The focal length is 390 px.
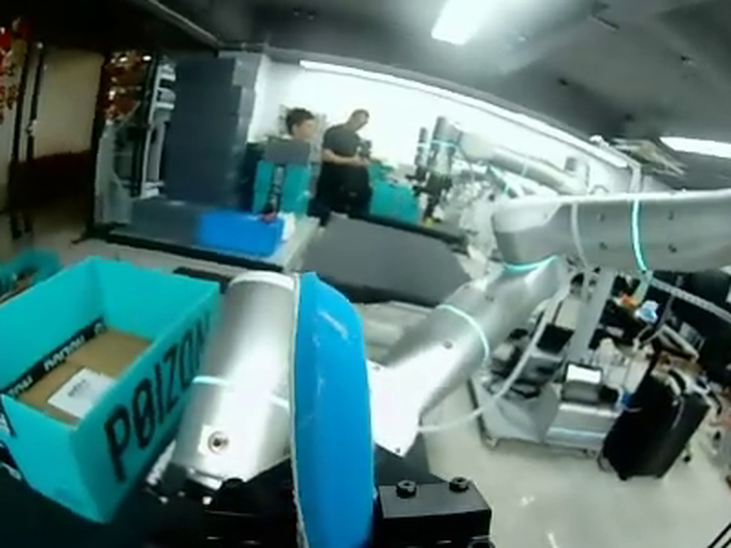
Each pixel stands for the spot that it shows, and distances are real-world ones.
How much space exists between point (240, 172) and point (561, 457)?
224.0 cm

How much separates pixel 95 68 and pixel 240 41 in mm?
1751

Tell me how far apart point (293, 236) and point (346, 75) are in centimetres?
334.0

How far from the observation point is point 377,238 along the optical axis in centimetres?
215.7

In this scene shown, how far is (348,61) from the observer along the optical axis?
4135mm

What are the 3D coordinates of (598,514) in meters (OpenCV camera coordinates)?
(1.153, 1.114, 1.341)

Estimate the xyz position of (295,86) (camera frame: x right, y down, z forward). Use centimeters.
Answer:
(-81.9, -229.6, 425.9)

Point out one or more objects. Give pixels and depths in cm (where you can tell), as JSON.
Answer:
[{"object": "shoebox", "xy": [81, 382], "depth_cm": 49.3}, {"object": "insole", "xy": [331, 466]}]

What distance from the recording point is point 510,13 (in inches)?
98.40

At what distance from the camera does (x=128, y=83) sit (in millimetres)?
3010

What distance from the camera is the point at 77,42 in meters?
2.404

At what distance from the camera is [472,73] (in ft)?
13.177

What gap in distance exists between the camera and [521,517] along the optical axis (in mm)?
1292

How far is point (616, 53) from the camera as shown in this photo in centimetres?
240.7

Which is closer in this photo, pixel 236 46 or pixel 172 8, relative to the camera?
pixel 172 8

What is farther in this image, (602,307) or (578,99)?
(578,99)

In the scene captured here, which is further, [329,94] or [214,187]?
[329,94]

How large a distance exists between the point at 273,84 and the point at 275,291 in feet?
15.297
